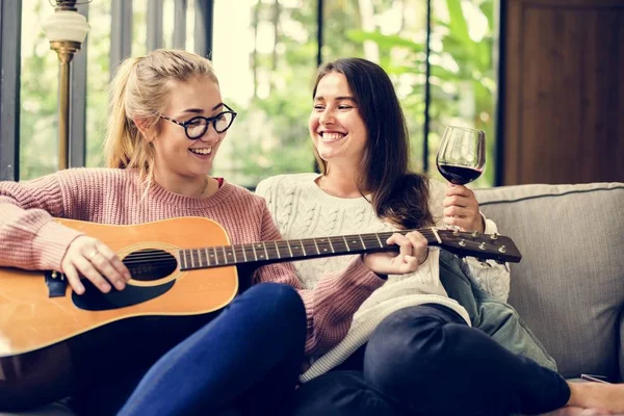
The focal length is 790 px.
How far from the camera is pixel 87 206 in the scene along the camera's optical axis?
1.84 metres

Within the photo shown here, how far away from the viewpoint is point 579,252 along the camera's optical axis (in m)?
2.15

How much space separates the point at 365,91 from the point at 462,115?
147 inches

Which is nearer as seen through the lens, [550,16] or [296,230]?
[296,230]

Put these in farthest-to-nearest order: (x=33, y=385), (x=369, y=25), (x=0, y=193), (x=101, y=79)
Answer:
(x=369, y=25)
(x=101, y=79)
(x=0, y=193)
(x=33, y=385)

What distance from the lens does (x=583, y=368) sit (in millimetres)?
2092

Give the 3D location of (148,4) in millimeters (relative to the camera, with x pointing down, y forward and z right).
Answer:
(-895, 3477, -721)

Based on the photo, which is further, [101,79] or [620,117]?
[620,117]

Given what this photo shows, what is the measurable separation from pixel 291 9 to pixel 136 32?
2742mm

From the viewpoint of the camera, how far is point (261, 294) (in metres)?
1.47

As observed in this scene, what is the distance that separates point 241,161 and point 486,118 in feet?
5.78

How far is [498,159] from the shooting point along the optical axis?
493cm

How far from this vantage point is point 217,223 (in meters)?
1.80

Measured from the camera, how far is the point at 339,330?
1777 millimetres

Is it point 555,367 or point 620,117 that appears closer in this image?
point 555,367

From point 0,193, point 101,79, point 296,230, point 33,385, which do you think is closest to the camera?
point 33,385

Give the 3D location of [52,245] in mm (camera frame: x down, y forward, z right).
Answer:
(76, 1584, -520)

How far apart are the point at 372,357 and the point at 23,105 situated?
1.63m

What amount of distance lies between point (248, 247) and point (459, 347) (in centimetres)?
48

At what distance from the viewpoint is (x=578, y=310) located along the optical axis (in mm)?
2113

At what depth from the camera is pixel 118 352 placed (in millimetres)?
1552

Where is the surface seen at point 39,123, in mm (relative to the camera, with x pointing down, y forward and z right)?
(-297, 2766, -956)

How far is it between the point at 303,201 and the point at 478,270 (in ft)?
1.65
